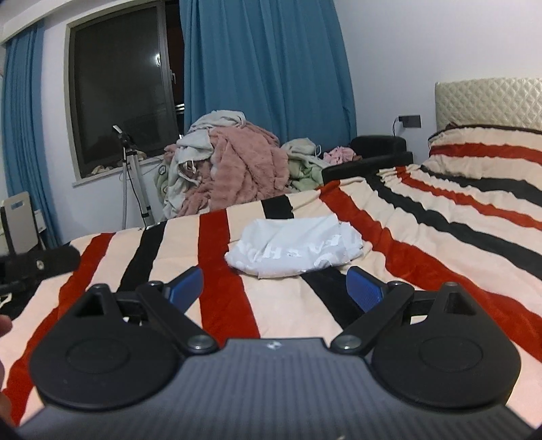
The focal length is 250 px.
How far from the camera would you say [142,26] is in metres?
1.444

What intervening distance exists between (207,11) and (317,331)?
211.8 cm

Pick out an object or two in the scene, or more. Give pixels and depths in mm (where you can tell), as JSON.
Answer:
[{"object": "tripod stand", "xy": [136, 183], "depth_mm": 1431}, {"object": "bedspread", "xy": [440, 237], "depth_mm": 473}, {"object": "quilted headboard", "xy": [488, 102]}]

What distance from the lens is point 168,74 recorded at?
165.5 centimetres

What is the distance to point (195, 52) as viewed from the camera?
4.990 feet

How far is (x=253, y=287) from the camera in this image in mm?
447

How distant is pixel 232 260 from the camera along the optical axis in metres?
0.486

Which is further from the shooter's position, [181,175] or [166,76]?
[166,76]

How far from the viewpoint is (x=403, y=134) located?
1.555m

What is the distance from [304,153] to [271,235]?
1.273 meters

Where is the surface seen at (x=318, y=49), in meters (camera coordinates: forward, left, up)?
(1.788, -0.359, 1.347)

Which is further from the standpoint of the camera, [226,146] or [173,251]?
[226,146]

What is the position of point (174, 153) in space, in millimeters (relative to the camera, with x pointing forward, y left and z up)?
(1394, 602, 336)

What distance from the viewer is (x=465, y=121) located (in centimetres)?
93.5

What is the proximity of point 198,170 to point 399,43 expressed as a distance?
5.038ft

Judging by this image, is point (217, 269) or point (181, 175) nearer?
point (217, 269)

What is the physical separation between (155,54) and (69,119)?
87.5cm

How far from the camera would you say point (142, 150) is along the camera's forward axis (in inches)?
67.92
